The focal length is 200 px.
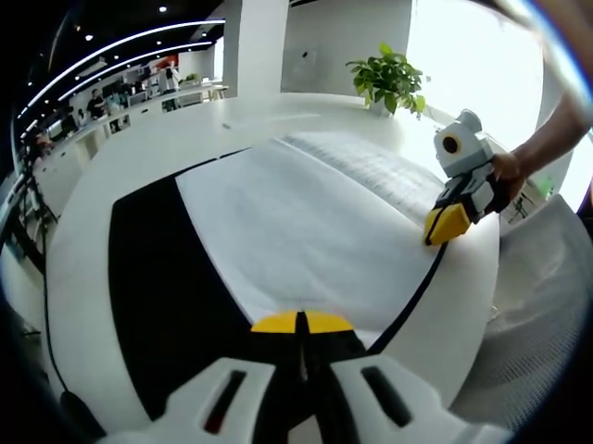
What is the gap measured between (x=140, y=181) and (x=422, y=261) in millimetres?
388

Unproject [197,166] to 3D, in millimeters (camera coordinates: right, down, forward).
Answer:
(-156, -85, 261)

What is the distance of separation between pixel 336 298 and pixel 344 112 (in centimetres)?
70.8

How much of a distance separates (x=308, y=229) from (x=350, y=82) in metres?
2.977

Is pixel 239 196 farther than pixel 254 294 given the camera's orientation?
Yes

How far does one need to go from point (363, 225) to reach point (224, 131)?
1.210 ft

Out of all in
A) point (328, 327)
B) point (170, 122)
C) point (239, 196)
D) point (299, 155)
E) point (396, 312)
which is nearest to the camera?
point (328, 327)

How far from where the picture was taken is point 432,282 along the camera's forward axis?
5.68 inches

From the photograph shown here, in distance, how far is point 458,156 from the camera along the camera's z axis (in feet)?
0.561

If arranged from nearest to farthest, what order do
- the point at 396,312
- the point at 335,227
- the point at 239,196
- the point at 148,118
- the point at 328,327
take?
the point at 328,327 < the point at 396,312 < the point at 335,227 < the point at 239,196 < the point at 148,118

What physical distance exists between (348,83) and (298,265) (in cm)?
303.1

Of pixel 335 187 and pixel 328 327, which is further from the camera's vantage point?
pixel 335 187

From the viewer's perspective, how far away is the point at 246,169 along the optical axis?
0.250 meters

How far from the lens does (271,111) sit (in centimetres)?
54.5

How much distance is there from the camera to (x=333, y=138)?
35.3cm

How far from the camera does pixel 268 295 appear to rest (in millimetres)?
130

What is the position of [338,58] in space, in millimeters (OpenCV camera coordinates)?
(578, -2444, 2125)

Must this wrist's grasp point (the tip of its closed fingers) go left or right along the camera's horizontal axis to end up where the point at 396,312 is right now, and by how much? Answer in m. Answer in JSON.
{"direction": "right", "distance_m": 0.069}

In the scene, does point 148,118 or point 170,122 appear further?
point 148,118

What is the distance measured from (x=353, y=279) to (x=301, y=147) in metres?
0.228

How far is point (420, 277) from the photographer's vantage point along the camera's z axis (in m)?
0.144

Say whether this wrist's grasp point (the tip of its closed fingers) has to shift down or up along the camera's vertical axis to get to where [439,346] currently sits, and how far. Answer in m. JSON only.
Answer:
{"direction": "down", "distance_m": 0.039}

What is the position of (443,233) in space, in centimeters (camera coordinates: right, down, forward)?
(13.1, 1.1, 14.4)

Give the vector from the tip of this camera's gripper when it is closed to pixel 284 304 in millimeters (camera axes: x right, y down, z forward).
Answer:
(-14, -2, 10)

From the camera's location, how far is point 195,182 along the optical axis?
0.226 meters

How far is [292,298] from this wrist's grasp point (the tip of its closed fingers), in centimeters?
1.8

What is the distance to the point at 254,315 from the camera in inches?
4.64
